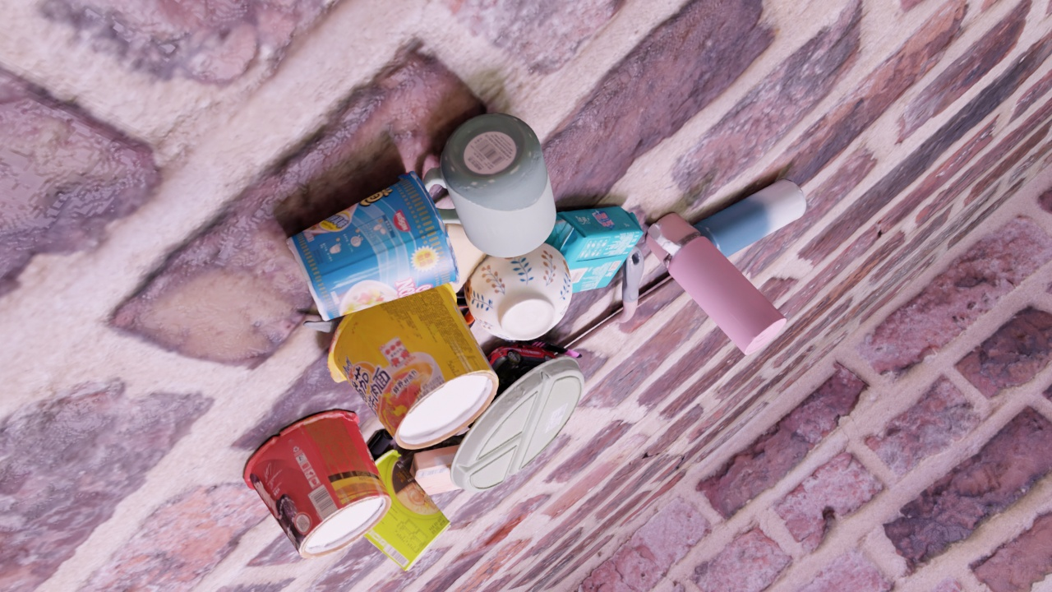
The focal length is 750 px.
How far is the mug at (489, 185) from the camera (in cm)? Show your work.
Opposite edges: (494, 113), (494, 257)
Actual span: about 12.0 cm
Span in pixels = 257 - 113 = 144 px
Distance from the camera = focal length * actual span / span in pixels = 750 * 12.0 / 144 = 62.5 cm
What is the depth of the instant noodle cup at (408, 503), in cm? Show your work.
Opposite edges: (376, 461), (434, 540)
Actual span: about 12.5 cm
Span in pixels = sqrt((434 - 376)^2 + (540 - 461)^2) = 98 px
Distance from the camera = focal length * actual span / span in pixels = 750 * 12.5 / 98 = 95.7 cm
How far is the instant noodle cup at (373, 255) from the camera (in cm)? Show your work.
Opposite edges: (307, 284), (443, 222)
Actual span: about 11.8 cm
Span in pixels = sqrt((443 - 307)^2 + (284 - 222)^2) = 149 px
Distance from the camera = focal length * actual span / span in pixels = 750 * 11.8 / 149 = 59.4 cm
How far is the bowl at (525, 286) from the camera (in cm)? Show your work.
Opposite edges: (465, 292), (572, 292)
Actual span: about 11.0 cm
Span in pixels = 572 - 465 = 107 px
Distance from the camera = focal length * actual span / span in pixels = 750 * 11.0 / 107 = 77.1 cm
